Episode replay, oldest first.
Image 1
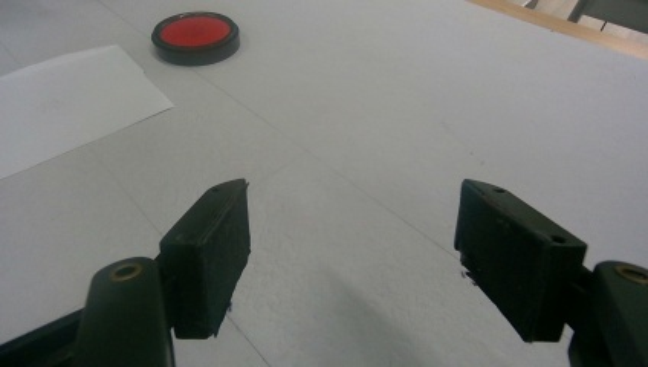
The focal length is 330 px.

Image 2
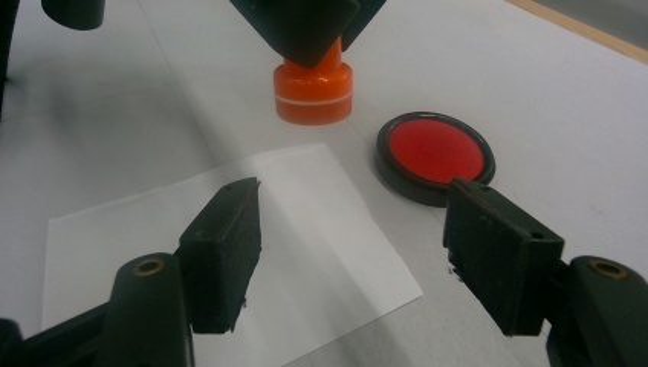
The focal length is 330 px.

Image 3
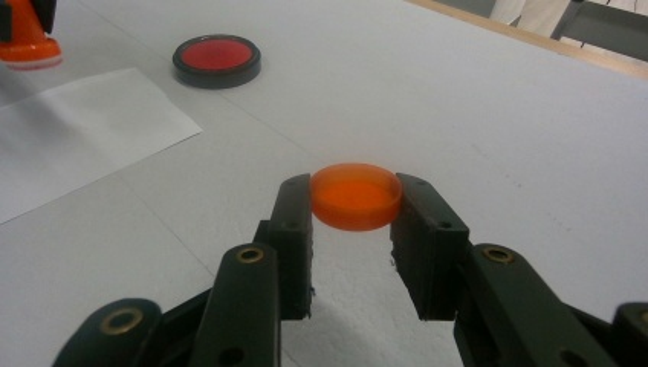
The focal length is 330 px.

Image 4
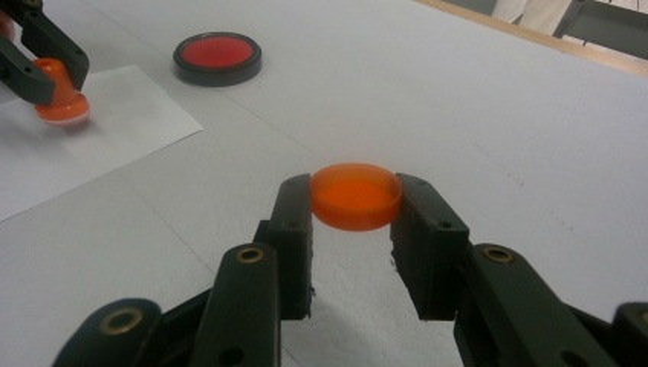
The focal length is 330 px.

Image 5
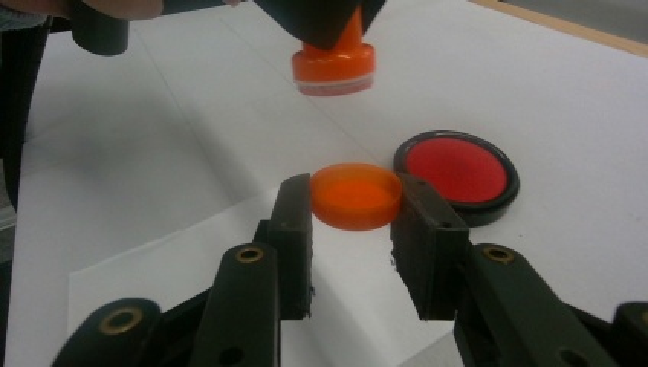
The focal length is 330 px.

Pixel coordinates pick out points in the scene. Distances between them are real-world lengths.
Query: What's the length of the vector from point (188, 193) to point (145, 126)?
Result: 3.3 inches.
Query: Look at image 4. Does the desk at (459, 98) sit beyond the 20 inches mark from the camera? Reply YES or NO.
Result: NO.
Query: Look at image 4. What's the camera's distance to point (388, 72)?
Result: 11.2 inches.
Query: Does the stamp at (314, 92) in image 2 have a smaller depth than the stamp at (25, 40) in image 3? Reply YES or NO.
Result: YES.
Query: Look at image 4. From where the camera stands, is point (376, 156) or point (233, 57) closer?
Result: Point (376, 156).
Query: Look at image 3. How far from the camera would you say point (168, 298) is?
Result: 5.5 inches.
